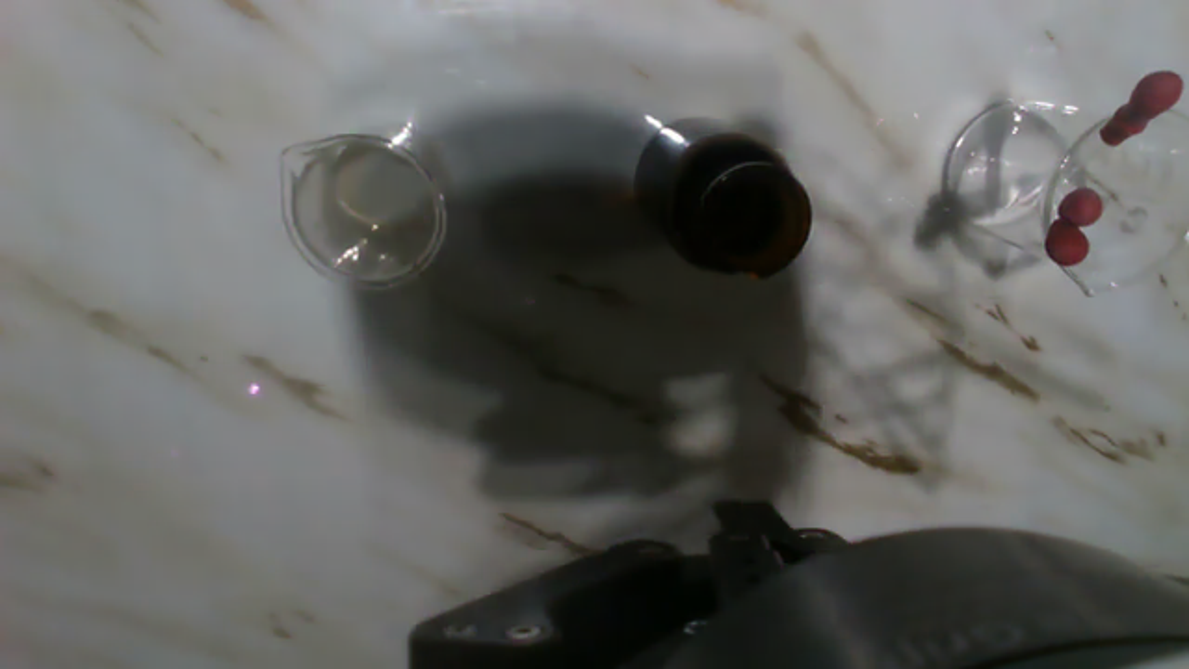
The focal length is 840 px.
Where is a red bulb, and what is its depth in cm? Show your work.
Position in the image: (1067, 244)
Edges: (1050, 228), (1082, 260)
Span in the image = sqrt((1082 - 1050)^2 + (260 - 228)^2) = 45 px
Physical span ≈ 1.6 cm
Distance from the camera = focal length * physical span / span in the image = 840 * 1.6 / 45 = 29.9 cm
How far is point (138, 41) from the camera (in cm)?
35.1
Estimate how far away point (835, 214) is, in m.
0.413
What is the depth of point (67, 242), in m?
0.375
